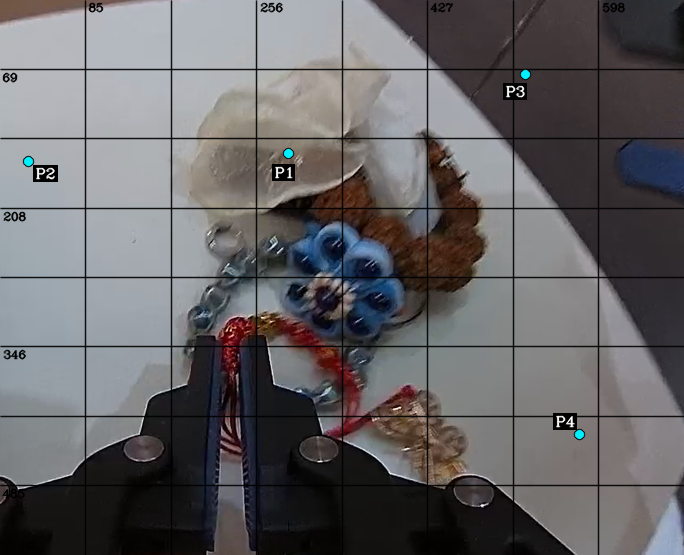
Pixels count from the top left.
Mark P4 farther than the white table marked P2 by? 5.5 centimetres
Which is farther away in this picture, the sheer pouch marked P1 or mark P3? Mark P3
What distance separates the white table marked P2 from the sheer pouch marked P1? 9.2 centimetres
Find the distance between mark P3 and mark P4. 51.2 centimetres
